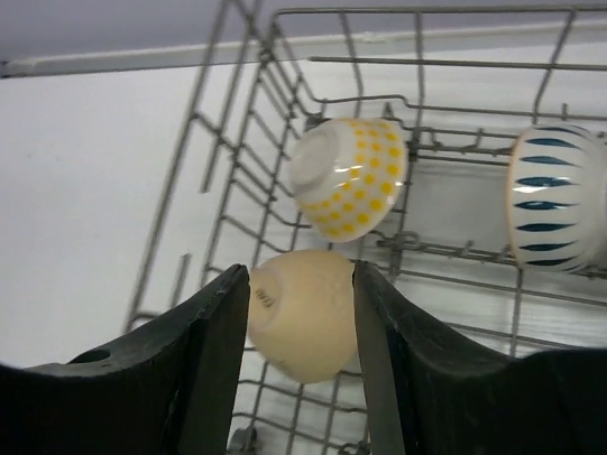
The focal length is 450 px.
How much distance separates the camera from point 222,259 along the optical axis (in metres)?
0.49

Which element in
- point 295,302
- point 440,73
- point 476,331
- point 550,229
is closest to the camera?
point 550,229

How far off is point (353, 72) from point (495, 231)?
0.24m

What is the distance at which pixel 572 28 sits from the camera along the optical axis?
446 millimetres

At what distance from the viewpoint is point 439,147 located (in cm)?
44.2

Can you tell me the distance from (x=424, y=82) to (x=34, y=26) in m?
0.54

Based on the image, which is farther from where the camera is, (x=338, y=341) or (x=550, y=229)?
(x=338, y=341)

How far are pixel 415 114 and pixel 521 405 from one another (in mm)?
466

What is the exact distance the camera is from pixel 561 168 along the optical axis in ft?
0.90

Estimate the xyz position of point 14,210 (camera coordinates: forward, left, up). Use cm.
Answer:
(60.6, 39.2, 2.4)

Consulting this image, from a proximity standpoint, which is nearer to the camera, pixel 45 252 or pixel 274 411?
pixel 274 411

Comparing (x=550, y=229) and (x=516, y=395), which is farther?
(x=550, y=229)

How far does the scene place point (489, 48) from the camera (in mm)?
467

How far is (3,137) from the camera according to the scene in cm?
65.6

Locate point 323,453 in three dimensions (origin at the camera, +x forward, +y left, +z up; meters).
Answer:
(0.396, -0.018, -0.200)

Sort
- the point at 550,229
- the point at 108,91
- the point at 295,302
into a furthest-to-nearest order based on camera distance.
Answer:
the point at 108,91 > the point at 295,302 > the point at 550,229

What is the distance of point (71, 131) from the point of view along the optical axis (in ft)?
2.03

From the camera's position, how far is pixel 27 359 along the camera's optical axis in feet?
1.74

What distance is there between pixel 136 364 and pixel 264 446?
39.1 cm

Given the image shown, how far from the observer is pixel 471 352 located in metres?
0.07

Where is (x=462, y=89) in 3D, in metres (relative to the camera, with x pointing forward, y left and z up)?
(0.462, -0.170, 0.148)

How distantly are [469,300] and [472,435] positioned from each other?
389mm

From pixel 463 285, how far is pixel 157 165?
38.6 centimetres
